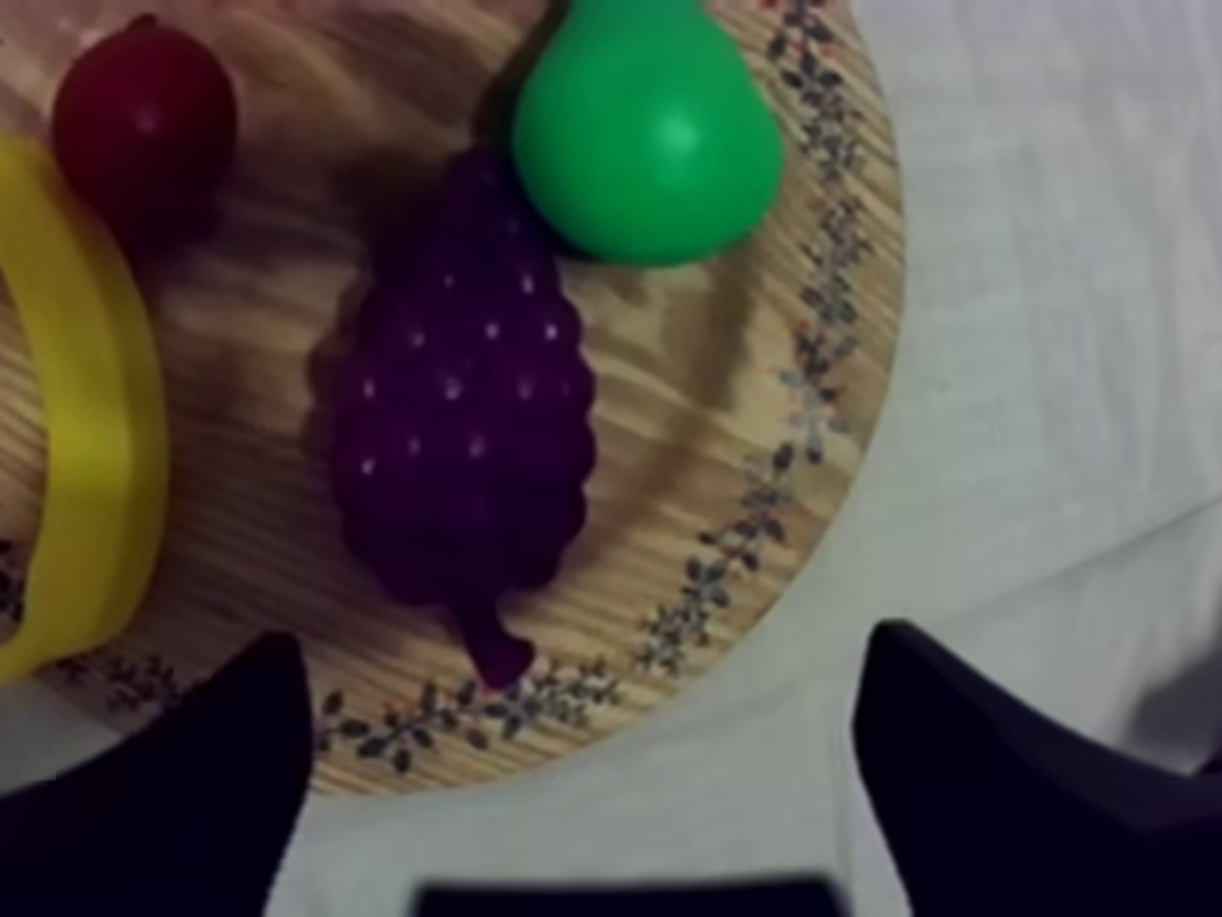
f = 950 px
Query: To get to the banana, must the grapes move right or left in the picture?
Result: Left
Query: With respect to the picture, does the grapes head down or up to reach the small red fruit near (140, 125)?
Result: Up
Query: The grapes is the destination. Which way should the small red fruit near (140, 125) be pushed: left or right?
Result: Right
